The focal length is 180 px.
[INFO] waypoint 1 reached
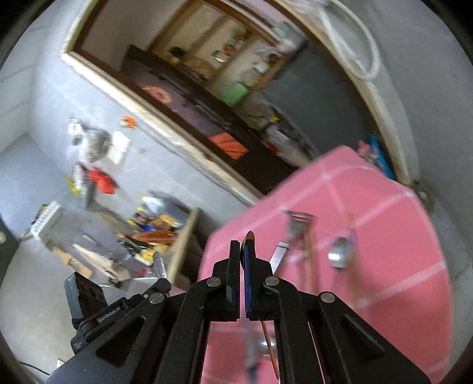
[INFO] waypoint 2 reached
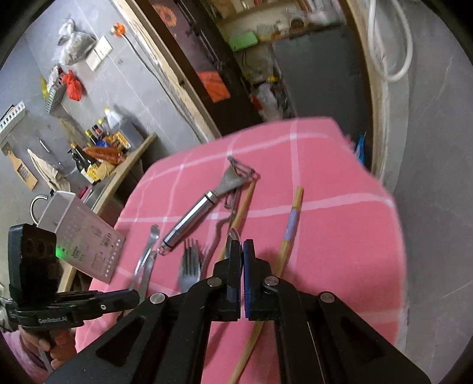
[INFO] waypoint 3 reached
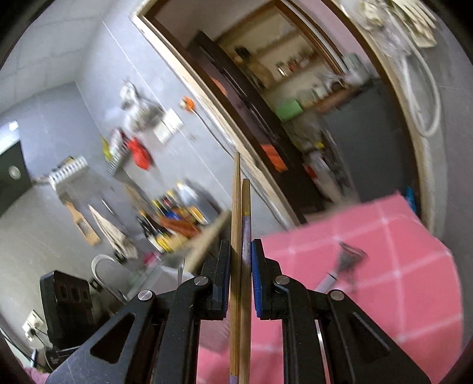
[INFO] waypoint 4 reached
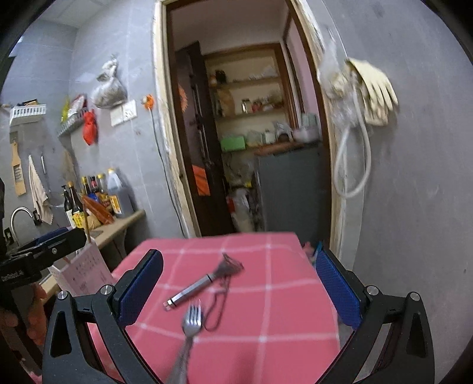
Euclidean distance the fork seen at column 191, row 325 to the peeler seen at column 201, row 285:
86 millimeters.
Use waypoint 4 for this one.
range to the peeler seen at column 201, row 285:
305 millimeters.
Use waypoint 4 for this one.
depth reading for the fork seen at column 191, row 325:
228 millimeters.
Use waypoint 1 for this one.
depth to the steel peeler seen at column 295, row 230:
275 millimeters.
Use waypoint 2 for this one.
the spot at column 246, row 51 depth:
1338 millimeters.
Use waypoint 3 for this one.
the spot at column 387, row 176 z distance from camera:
832 millimeters.
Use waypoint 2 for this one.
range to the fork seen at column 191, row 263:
193 millimeters.
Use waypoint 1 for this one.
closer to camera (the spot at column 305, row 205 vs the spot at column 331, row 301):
The spot at column 331, row 301.
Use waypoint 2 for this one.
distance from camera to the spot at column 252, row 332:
111 millimeters.
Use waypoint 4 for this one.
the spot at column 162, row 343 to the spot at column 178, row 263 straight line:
202 millimeters.
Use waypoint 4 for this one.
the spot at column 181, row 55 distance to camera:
1234 millimeters.
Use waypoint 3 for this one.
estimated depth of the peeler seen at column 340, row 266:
261 millimeters.
